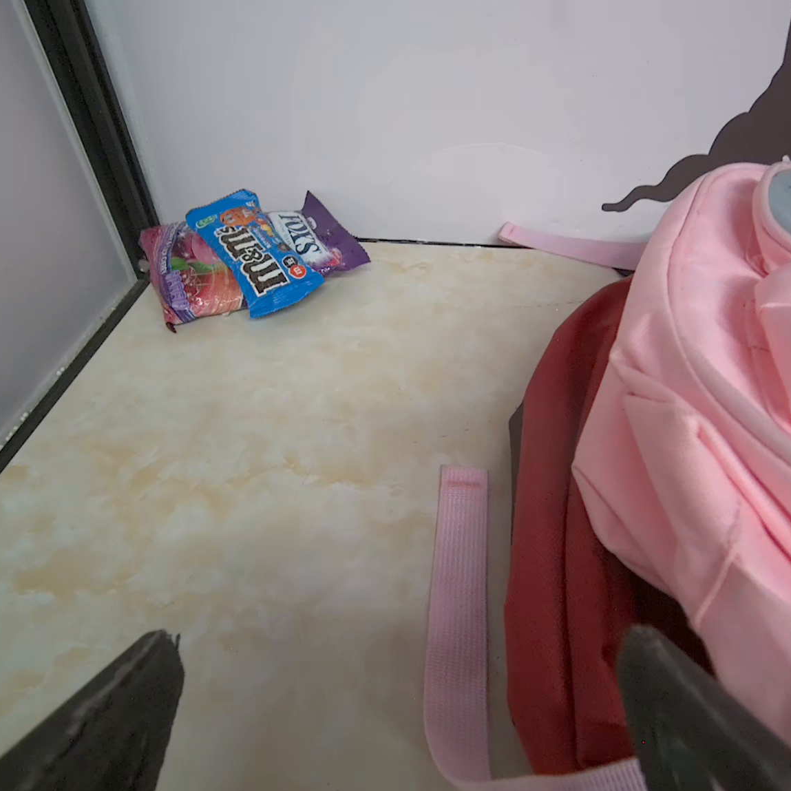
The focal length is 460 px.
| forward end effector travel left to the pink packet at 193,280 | 30 centimetres |
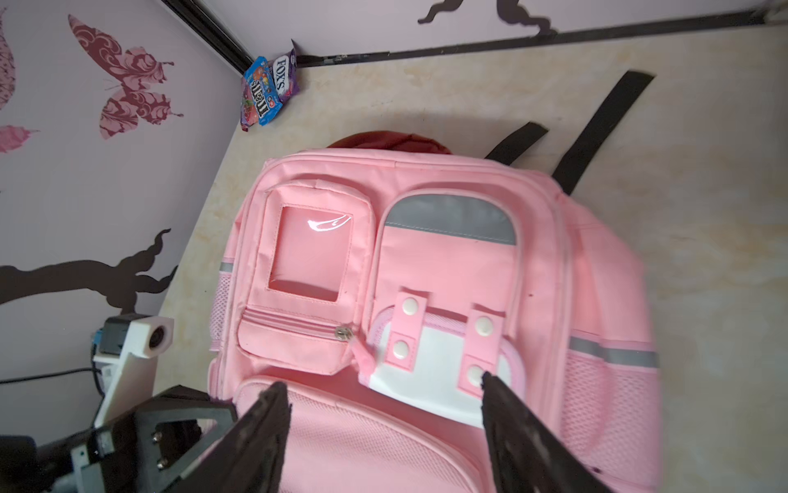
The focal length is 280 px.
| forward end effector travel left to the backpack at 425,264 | 14 centimetres |
